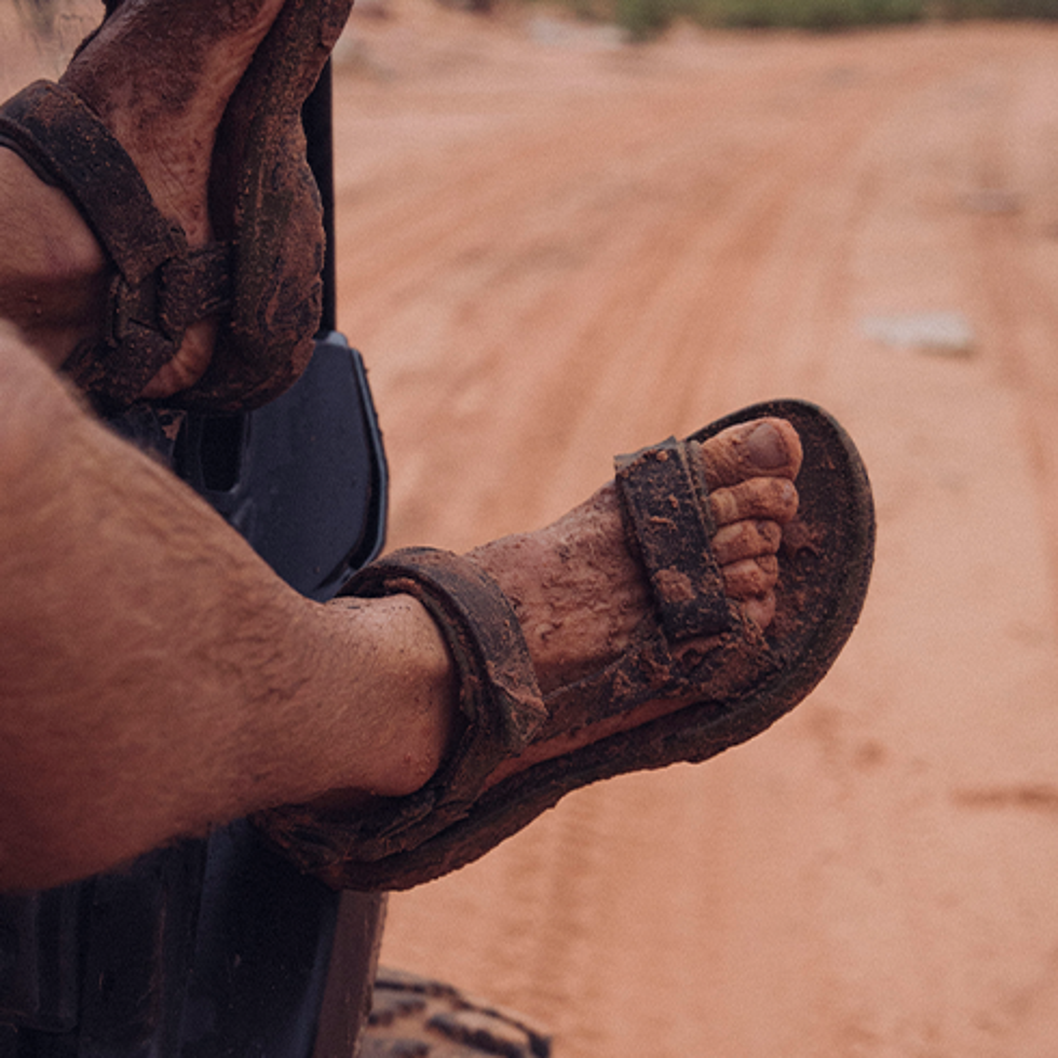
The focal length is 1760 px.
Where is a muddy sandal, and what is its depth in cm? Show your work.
Position in the image: (650, 670)
Edge pixels: (301, 864), (866, 493)
Apparent size = sqrt((866 - 301)**2 + (864 - 493)**2) = 676 px
Physical size ~ 26.9 cm
Distance from the camera = focal length * physical size / apparent size = 1760 * 26.9 / 676 = 70.0 cm
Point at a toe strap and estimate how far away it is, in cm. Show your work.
Position in the image: (674, 538)
Edge pixels: (650, 448), (700, 635)
Apparent size = sqrt((700 - 650)**2 + (635 - 448)**2) = 194 px
Physical size ~ 7.9 cm
Distance from the camera = focal length * physical size / apparent size = 1760 * 7.9 / 194 = 71.7 cm
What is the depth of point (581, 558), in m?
0.708
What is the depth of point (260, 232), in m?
0.698
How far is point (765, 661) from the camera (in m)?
0.704
